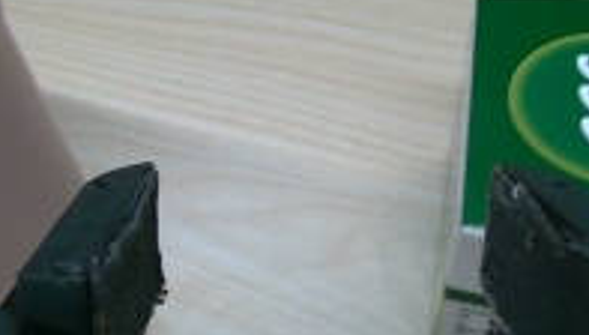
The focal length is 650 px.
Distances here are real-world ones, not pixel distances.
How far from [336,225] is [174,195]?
6.5 centimetres

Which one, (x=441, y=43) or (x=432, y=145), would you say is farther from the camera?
(x=441, y=43)

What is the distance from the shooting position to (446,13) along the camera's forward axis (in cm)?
31.0

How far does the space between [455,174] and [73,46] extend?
21.2 centimetres

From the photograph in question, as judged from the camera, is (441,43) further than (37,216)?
Yes

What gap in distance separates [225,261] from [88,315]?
0.167m

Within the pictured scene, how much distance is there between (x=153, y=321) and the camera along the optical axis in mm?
223

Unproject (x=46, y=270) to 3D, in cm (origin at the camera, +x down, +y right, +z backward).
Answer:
(1.1, -2.7, -6.9)

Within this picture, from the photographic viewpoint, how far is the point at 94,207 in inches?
3.36

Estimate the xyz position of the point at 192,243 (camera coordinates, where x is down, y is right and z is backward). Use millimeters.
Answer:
(28, -38, -241)

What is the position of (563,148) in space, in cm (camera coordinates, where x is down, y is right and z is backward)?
(-0.5, 6.5, -16.1)

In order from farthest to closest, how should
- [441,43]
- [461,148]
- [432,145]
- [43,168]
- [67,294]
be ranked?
[441,43] → [432,145] → [461,148] → [43,168] → [67,294]

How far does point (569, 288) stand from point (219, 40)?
9.96 inches

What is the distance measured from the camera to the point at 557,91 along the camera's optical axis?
172mm

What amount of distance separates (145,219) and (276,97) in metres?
0.199

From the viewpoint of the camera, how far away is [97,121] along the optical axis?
0.935ft

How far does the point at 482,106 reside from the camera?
0.172m

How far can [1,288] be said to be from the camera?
15.1 centimetres

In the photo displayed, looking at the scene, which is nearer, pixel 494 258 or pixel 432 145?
pixel 494 258

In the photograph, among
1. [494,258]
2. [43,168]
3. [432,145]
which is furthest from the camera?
[432,145]

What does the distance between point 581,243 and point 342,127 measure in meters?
0.194

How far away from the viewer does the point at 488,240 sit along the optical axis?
106mm

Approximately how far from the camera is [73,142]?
0.914 feet
